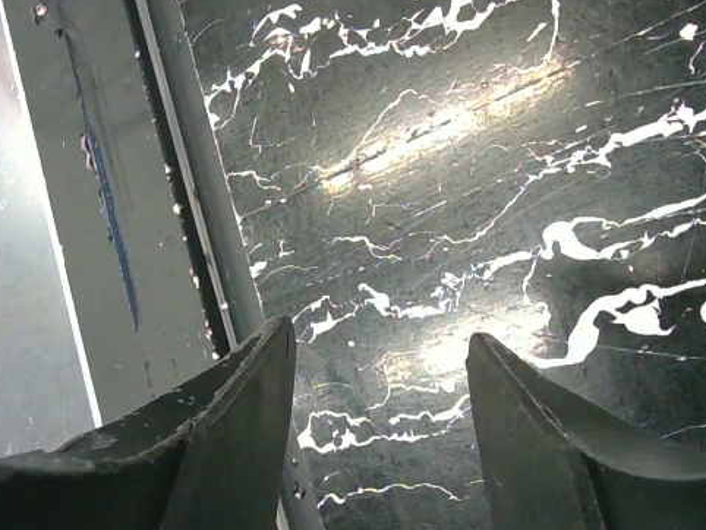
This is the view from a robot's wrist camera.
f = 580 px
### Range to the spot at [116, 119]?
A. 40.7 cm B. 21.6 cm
A

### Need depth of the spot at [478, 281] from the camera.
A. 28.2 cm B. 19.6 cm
A

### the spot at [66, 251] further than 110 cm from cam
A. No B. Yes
A

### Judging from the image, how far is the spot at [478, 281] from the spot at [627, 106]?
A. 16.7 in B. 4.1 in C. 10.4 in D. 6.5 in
B

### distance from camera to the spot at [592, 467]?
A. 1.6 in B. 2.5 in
B

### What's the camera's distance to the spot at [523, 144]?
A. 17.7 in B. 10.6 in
B

